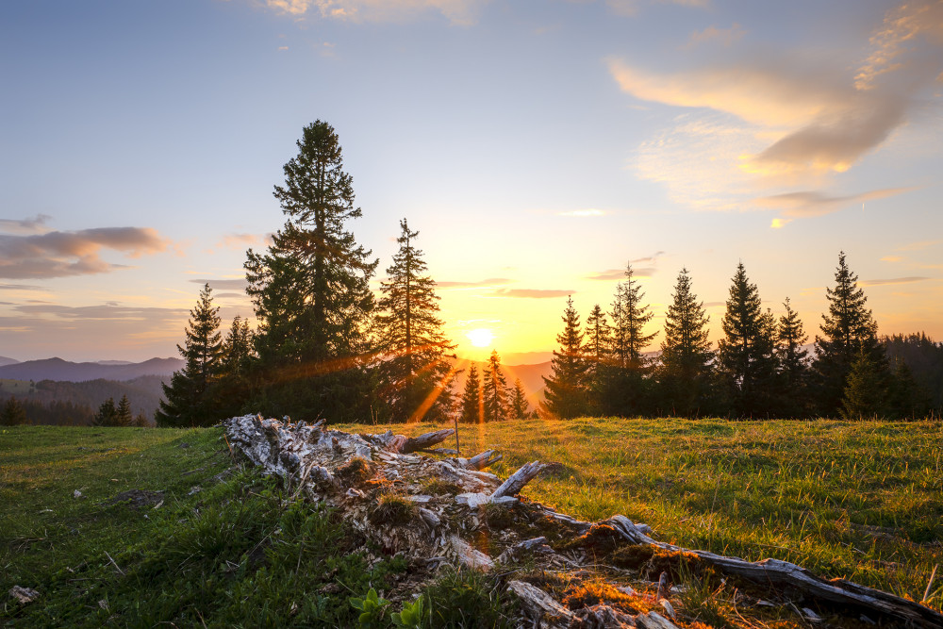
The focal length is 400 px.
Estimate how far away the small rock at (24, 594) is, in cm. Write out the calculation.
Opposite edges: (8, 590), (38, 597)
Real span ≈ 26.7 cm
Apparent span = √((38 - 8)² + (597 - 590)²) = 31 px
Depth = focal length × real span / apparent span = 400 × 26.7 / 31 = 344.5 cm
